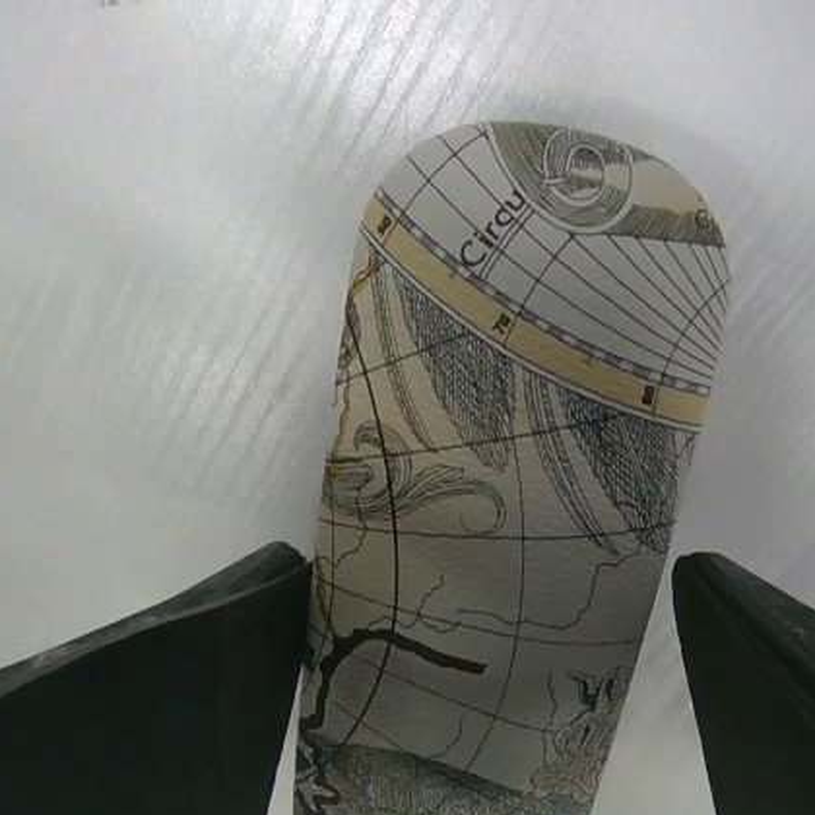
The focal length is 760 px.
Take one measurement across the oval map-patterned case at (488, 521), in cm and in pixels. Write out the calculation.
Physical size ≈ 5.7 cm
Opposite edges: (323, 493), (663, 551)
Size in the image = sqrt((663 - 323)^2 + (551 - 493)^2) = 345 px
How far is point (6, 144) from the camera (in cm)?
13.4
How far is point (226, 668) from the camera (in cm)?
10.3
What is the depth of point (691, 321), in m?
0.119
